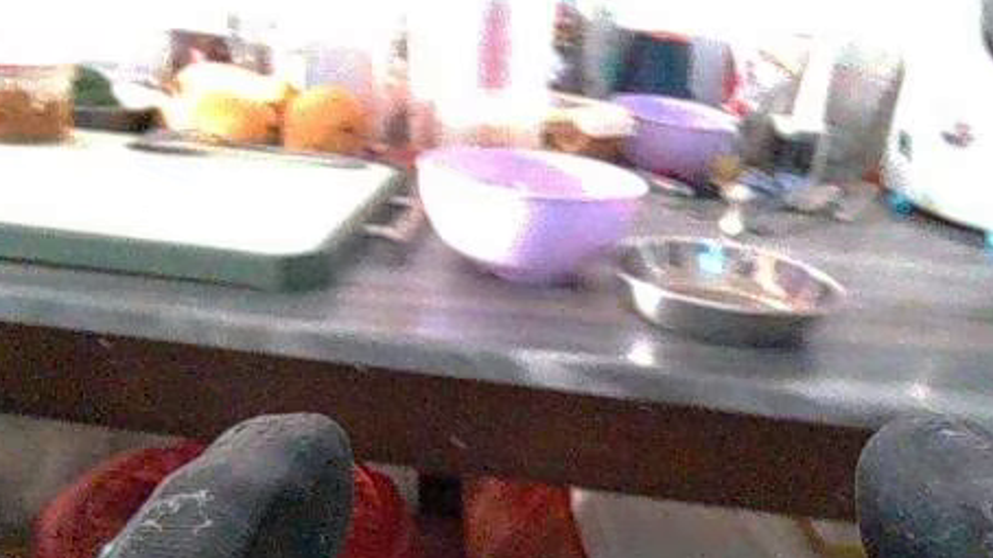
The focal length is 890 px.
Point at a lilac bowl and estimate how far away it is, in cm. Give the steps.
Position in the image: (530, 215)
Endpoints: (425, 210), (630, 220)
Size in pixels = sqrt((630 - 425)^2 + (220 - 210)^2) = 205 px
Physical size: about 12.4 cm
Depth = focal length * physical size / size in pixels = 890 * 12.4 / 205 = 53.8 cm
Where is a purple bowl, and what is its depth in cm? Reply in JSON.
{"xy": [681, 134], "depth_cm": 86.7}
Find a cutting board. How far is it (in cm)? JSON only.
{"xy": [263, 222], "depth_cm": 53.7}
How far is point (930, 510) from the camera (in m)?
0.09
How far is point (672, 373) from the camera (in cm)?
45.5
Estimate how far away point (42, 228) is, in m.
0.49
